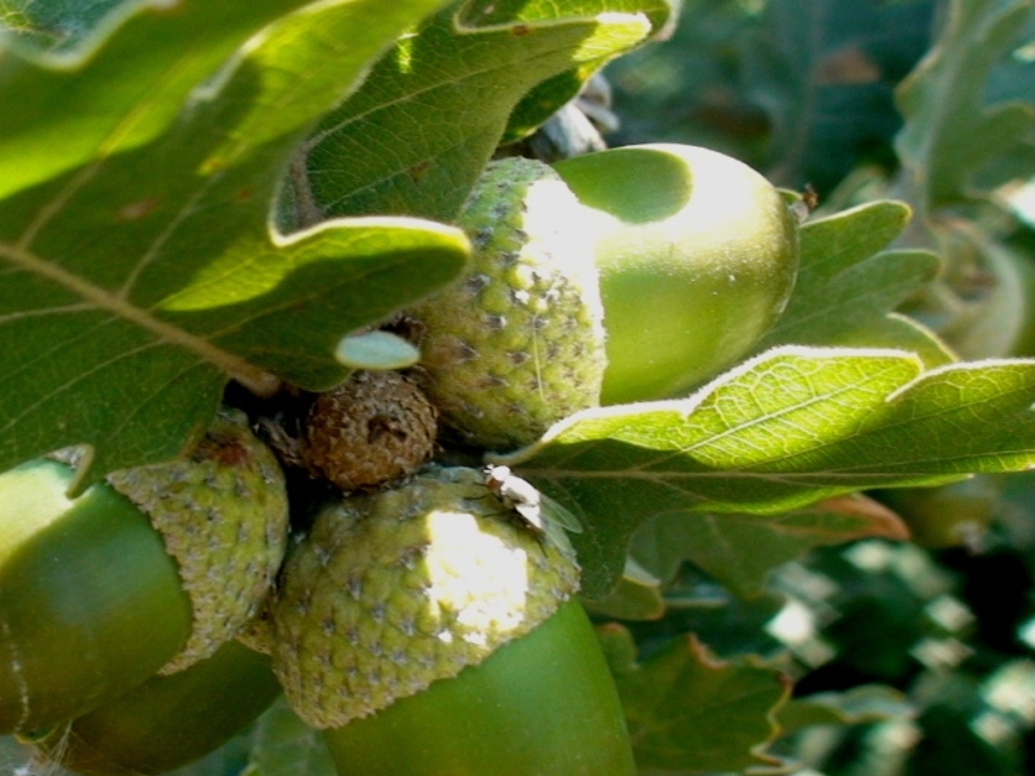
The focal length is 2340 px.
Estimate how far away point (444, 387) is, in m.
0.15
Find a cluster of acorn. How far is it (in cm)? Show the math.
Location: (376, 564)
Opposite edges: (47, 754), (794, 278)
Size in the image = sqrt((794 - 47)**2 + (754 - 278)**2) = 886 px
True size ~ 5.4 cm
Depth = focal length * true size / size in the image = 2340 * 5.4 / 886 = 14.3 cm
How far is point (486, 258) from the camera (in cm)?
14.4
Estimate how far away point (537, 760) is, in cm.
13.8
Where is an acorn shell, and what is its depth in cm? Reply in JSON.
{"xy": [22, 603], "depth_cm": 13.2}
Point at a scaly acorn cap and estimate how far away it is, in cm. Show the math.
Location: (409, 592)
Opposite edges: (274, 662), (561, 533)
Size in the image = sqrt((561 - 274)**2 + (662 - 533)**2) = 315 px
True size ~ 1.9 cm
Depth = focal length * true size / size in the image = 2340 * 1.9 / 315 = 14.1 cm
